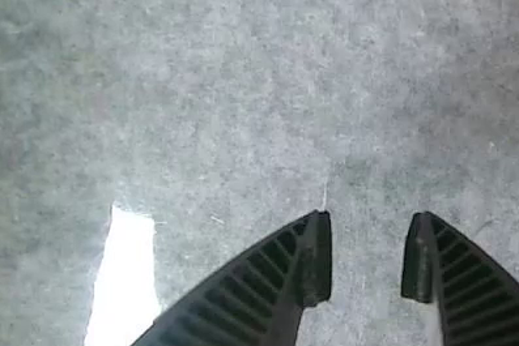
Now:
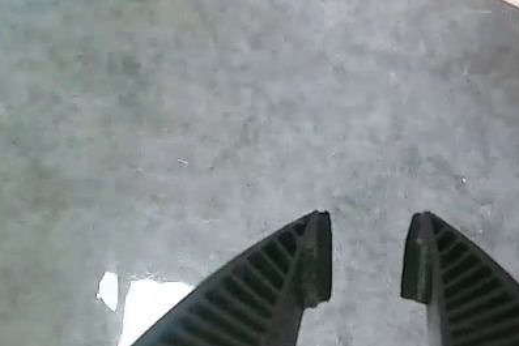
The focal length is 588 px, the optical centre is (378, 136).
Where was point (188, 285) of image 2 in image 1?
out of view
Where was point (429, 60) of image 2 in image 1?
out of view
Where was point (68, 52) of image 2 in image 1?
[86, 65]
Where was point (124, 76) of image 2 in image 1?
[154, 103]
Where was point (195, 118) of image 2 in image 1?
[237, 166]
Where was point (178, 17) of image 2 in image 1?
[229, 39]
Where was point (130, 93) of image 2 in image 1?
[159, 125]
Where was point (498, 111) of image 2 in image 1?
out of view
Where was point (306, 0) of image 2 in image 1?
[394, 38]
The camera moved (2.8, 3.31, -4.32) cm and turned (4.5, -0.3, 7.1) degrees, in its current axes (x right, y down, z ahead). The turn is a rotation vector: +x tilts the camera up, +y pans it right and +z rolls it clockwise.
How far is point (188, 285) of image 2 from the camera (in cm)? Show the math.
Same point in image 1: out of view, so can't triangulate
Depth by eye ~ 21.2 cm
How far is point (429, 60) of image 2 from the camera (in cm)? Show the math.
Same point in image 1: out of view, so can't triangulate
Depth by eye ~ 20.6 cm
